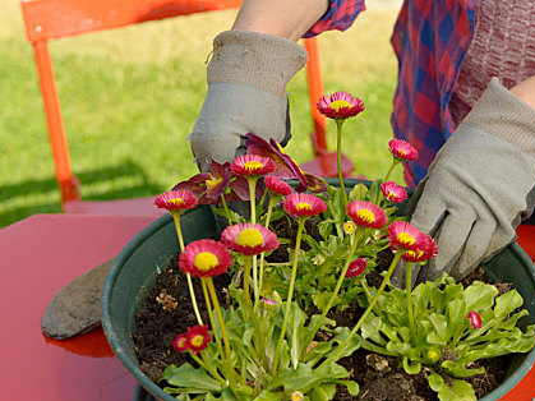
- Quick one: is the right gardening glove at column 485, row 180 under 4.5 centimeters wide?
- no
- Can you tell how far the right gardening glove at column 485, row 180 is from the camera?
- Depth: 85.3 centimeters.
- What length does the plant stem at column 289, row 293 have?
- I'd guess 11.6 centimeters.
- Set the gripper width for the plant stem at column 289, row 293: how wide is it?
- Close to 0.3 centimeters.
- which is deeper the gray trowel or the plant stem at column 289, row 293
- It's the gray trowel.
